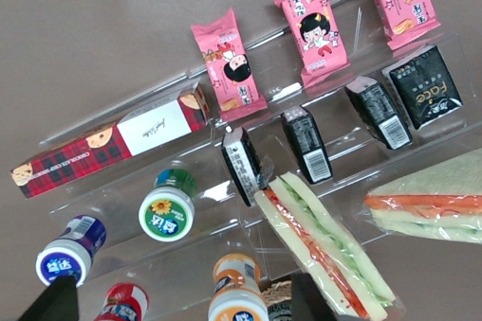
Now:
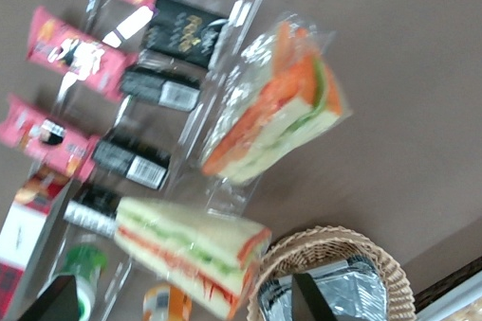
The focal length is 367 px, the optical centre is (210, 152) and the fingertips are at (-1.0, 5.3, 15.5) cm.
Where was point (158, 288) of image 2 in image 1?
[246, 258]
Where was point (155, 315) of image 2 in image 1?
[246, 280]
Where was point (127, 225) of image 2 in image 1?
[283, 196]
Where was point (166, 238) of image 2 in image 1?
[324, 233]
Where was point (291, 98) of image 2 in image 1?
out of view
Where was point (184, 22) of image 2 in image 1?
[436, 82]
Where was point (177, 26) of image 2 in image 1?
[431, 81]
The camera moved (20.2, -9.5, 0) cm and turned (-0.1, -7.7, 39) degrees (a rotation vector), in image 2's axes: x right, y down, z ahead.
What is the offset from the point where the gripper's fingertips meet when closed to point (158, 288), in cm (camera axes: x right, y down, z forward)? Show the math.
Match in image 1: (246, 258)
Lens distortion: small
With the camera's turn undone = (246, 258) rotated by (0.1, 7.7, -39) degrees = (354, 197)
Parallax in x = 354 - 158 = 196 px
Pixels from centre = 354 - 210 = 144 px
Depth = (focal length × move right - pixels from centre × move ahead) / parallax = (367 × 20.2 - 144 × 0) / 196 = (7413.4 - 0) / 196 = 7413.4 / 196 = 37.8 cm
Right of the camera ≈ -5.4 cm
Down from the camera ≈ 14.2 cm
From the fingertips = (right, down, depth) - fingertips = (-5.4, 14.2, 37.8) - (-1.0, 5.3, 15.5) = (-4.4, 8.9, 22.3) cm
Would the fingertips close on that exact spot? no
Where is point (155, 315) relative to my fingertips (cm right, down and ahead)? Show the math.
Match in image 1: (246, 280)
Lens distortion: small
With the camera's turn undone = (246, 280) rotated by (0.1, 7.7, -39) degrees = (369, 214)
Parallax in x = 369 - 155 = 214 px
Pixels from centre = 369 - 210 = 159 px
Depth = (focal length × move right - pixels from centre × move ahead) / parallax = (367 × 20.2 - 159 × 0) / 214 = (7413.4 - 0) / 214 = 7413.4 / 214 = 34.6 cm
Right of the camera ≈ -5.3 cm
Down from the camera ≈ 15.6 cm
From the fingertips = (right, down, depth) - fingertips = (-5.3, 15.6, 34.6) - (-1.0, 5.3, 15.5) = (-4.3, 10.3, 19.1) cm
Would the fingertips close on that exact spot? no
